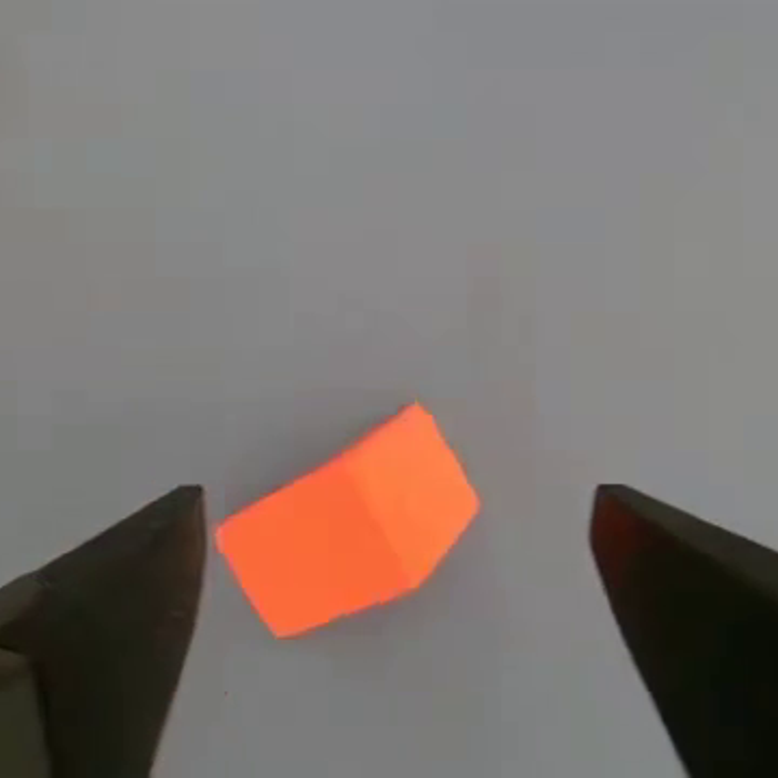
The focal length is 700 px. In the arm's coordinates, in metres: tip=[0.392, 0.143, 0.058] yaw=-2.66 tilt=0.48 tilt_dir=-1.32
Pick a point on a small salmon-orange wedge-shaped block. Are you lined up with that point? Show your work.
Small salmon-orange wedge-shaped block: pixel (349, 526)
Spot straight below the gripper: (367, 503)
Offset right in the image ≈ -0.003 m
Offset up in the image ≈ -0.004 m
Image right, in the arm's axes = (cos(yaw), sin(yaw)) = (cos(-2.66), sin(-2.66)) = (-0.886, -0.463)
Image up, in the arm's axes = (-sin(yaw), cos(yaw)) = (0.463, -0.886)
Move = offset right × image right + offset up × image up = -0.003 × (-0.886, -0.463) + (-0.004) × (0.463, -0.886) = (0.001, 0.005) m
Target = tip + move = (0.392, 0.143) + (0.001, 0.005) = (0.393, 0.148) m
Length of the move = √(0.001² + 0.005²) = 0.005 m
Lined up (within 0.02 m)? 0.005 < 0.02, so yes
